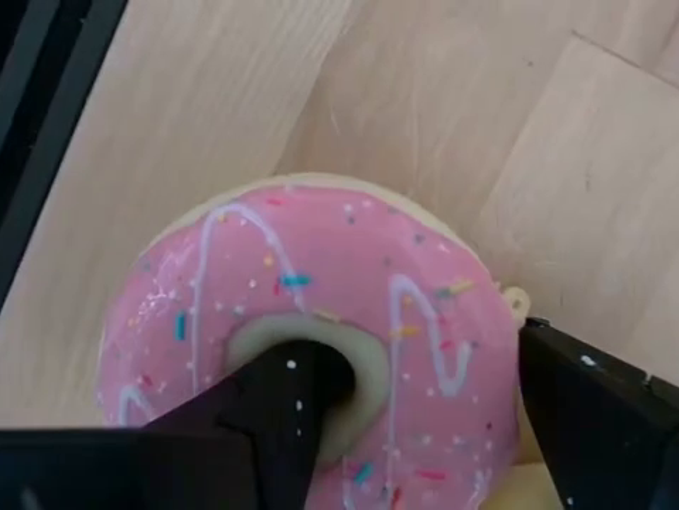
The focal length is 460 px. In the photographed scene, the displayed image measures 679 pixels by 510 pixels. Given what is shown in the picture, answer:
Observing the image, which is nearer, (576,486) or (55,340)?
(576,486)

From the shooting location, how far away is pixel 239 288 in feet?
0.271

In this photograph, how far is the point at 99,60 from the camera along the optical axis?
107 mm

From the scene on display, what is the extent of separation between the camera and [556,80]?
10.0 cm

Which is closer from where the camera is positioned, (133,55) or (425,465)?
(425,465)

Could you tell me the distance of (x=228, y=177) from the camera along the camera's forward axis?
4.23 inches

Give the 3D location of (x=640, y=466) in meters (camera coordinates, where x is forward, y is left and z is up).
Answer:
(0.060, -0.042, -0.030)

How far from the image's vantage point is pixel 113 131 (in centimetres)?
10.8

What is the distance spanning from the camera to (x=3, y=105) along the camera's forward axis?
4.31 inches

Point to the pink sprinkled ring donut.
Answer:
(454, 376)

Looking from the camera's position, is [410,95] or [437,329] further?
[410,95]

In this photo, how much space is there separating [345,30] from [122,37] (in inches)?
1.96

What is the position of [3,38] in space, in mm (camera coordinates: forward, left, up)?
(108, 74, 48)

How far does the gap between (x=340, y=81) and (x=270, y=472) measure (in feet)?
0.262

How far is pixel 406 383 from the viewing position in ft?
0.267

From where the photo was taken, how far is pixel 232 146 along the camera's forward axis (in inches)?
4.20

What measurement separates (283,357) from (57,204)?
6.9 centimetres
